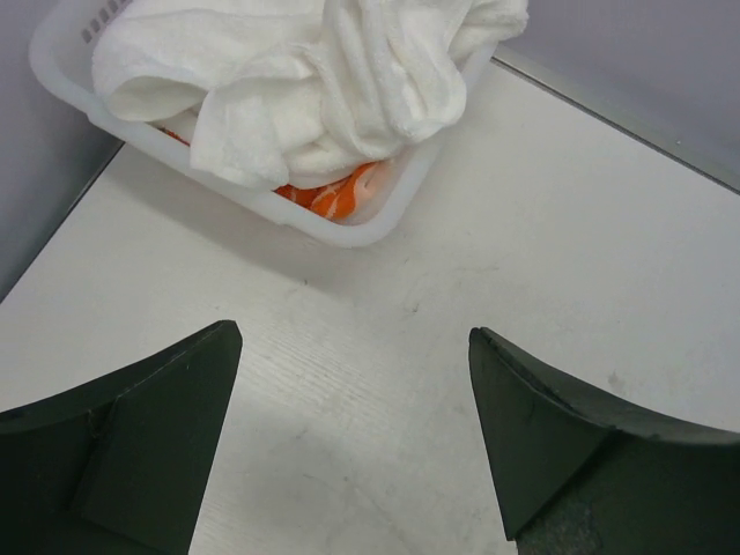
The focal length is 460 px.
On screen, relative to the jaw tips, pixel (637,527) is lower.
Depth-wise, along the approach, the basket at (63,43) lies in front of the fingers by 23.1 cm.
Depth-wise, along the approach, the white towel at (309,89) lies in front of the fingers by 21.3 cm.
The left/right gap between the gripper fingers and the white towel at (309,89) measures 3.8 cm to the left.
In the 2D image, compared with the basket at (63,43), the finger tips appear lower.
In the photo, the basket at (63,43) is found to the left of the gripper.
